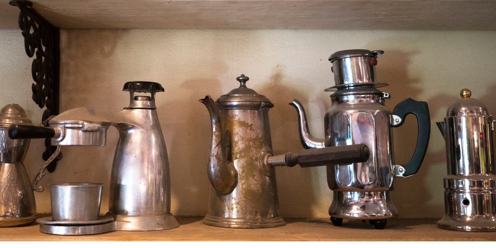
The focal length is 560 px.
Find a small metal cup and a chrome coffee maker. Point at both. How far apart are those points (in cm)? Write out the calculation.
Small metal cup: at (76, 201), depth ≈ 76.5 cm
Chrome coffee maker: at (367, 129), depth ≈ 83.0 cm
Offset in the image plane ≈ 42.6 cm
Depth offset = 83.0 − 76.5 = 6.5 cm
Distance = √(offset in the image plane² + depth offset²) = √(42.6² + 6.5²) = 43.1 cm
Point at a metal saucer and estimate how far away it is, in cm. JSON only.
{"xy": [75, 223], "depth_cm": 75.8}
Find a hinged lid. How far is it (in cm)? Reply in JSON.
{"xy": [244, 98], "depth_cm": 86.5}
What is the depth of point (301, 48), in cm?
101.7
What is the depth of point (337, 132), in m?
0.848
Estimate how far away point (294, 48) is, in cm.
101.7
